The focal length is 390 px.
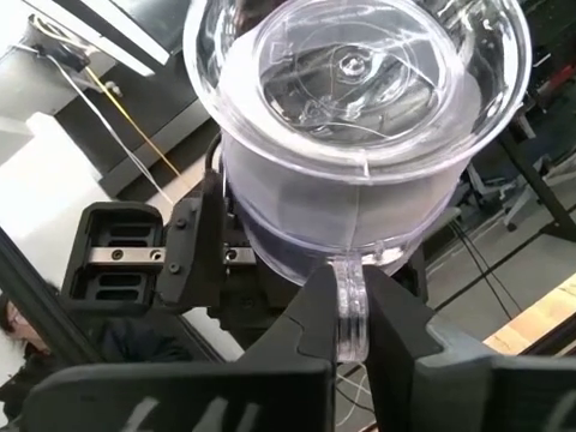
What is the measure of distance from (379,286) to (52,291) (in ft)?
1.87

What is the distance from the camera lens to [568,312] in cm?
57.1

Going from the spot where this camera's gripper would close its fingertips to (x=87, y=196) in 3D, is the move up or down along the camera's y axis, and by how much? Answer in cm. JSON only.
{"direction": "up", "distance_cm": 18.4}

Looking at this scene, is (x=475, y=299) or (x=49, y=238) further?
(x=49, y=238)

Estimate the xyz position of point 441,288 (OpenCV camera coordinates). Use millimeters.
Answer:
(1198, 567, 2953)

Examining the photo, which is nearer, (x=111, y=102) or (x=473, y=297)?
(x=473, y=297)

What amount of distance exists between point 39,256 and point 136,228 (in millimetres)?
3118

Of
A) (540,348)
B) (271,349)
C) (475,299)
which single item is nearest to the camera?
(271,349)

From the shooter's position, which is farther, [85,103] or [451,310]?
[85,103]

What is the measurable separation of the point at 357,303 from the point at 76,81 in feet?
12.72

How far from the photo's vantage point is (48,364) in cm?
115.3

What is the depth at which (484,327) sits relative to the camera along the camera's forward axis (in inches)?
86.11

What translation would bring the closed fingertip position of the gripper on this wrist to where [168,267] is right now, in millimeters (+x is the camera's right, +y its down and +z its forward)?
(-76, 6, 85)

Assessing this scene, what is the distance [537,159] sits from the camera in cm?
296.1

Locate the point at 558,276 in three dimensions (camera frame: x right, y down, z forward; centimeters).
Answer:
(151.0, 33.8, 205.2)

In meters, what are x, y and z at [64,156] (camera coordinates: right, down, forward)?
(-1.866, -0.497, 3.376)

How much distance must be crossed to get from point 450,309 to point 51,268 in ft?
9.25

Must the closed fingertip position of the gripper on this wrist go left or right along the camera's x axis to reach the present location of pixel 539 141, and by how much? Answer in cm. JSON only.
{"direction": "right", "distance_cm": 207.9}

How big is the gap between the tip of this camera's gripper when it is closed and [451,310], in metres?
2.80

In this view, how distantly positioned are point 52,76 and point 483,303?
11.700ft

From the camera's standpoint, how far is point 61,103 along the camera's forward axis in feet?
11.39

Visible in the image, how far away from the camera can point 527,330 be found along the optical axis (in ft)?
1.99

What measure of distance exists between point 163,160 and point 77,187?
2.411ft

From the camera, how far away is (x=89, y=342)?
536mm

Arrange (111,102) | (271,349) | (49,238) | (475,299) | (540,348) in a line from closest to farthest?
(271,349), (540,348), (475,299), (49,238), (111,102)

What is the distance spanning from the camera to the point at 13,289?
519mm

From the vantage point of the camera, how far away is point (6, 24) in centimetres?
250.9
